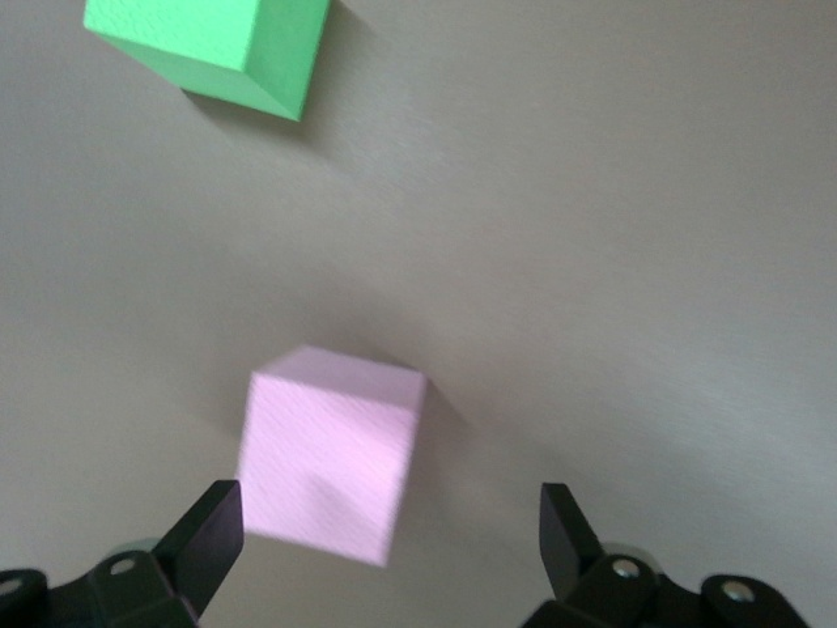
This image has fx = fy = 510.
<question>If a spotlight crossed the photo starting at the left edge, would it light the green block at column 245, row 52 before or after lighting the centre?</question>
<answer>Before</answer>
<question>Cropping away the lower part of the picture bit by bit, which of the pink block at column 332, row 418 or the green block at column 245, row 52 is the last to remain?</question>
<answer>The green block</answer>
